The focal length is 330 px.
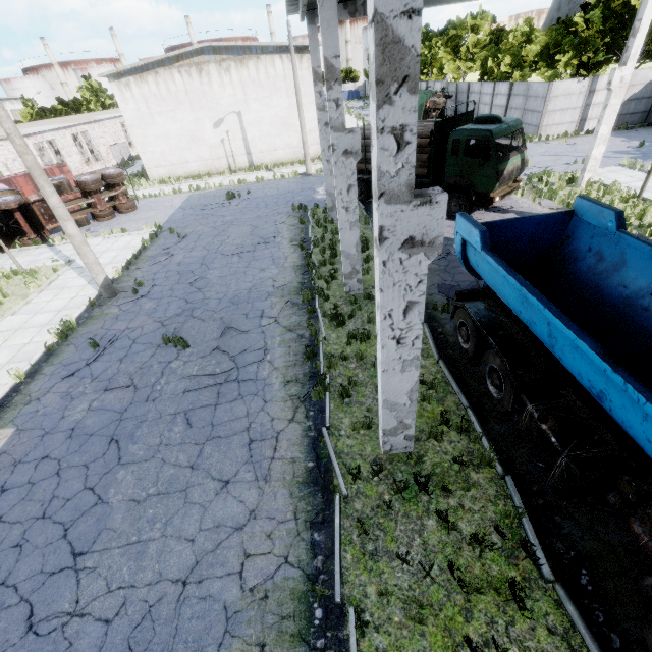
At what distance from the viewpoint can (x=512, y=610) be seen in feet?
14.5

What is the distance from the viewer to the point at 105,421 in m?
7.96

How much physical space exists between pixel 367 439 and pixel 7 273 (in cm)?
1968

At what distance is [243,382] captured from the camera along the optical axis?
8.45m

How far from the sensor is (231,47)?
24.9m

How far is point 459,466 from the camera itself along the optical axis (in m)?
6.08

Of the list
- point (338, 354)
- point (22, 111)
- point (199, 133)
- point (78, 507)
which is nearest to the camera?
point (78, 507)

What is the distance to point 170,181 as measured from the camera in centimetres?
2917

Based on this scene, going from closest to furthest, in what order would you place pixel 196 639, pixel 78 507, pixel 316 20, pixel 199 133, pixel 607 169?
pixel 196 639 → pixel 78 507 → pixel 316 20 → pixel 607 169 → pixel 199 133

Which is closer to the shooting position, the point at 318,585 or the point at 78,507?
the point at 318,585

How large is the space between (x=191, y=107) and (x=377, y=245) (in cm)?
3102

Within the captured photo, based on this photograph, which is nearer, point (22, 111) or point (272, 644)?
point (272, 644)

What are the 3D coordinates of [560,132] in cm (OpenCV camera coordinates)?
(1877, -1543, 2606)

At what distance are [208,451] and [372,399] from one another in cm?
375

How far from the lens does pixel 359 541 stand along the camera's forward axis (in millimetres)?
5293

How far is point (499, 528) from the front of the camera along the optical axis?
521 cm

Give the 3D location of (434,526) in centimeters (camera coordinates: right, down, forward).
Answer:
(178, 328, 534)

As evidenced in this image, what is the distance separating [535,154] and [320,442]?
26135mm

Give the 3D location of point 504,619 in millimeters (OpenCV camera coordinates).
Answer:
(2395, 3937, 4367)

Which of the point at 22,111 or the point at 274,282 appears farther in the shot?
the point at 22,111

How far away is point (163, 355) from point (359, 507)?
7163 mm

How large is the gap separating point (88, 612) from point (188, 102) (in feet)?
106

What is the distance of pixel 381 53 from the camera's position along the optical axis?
2736 millimetres
